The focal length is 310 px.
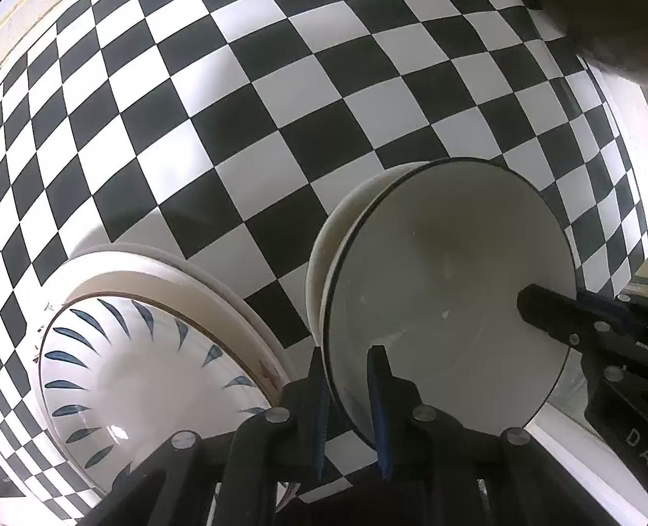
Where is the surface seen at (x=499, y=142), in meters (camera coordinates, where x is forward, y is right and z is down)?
(0.172, 0.117, -0.083)

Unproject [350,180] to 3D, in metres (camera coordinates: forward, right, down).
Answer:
(0.170, 0.015, -0.047)

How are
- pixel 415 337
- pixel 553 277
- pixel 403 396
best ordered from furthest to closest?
pixel 415 337 → pixel 553 277 → pixel 403 396

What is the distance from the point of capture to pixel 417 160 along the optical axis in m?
0.17

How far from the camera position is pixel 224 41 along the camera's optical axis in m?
0.15

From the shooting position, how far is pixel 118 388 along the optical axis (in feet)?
0.54

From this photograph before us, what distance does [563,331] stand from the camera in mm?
87

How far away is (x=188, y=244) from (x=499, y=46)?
26.2cm

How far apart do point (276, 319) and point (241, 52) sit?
169 millimetres

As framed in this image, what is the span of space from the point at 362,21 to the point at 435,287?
17.7 centimetres

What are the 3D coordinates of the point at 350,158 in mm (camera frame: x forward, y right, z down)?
(168, 15, -60)

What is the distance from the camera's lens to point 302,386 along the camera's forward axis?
9.1 centimetres

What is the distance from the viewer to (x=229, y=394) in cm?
16.1

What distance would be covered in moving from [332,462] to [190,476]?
0.17 meters

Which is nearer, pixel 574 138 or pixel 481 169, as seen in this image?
pixel 481 169

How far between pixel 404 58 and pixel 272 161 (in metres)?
0.11

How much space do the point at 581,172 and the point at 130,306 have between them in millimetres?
332

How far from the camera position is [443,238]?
0.416ft

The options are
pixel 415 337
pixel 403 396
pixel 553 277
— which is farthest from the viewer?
pixel 415 337

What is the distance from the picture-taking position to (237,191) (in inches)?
6.56

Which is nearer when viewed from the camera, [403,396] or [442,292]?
[403,396]

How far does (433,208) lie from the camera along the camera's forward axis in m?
0.12
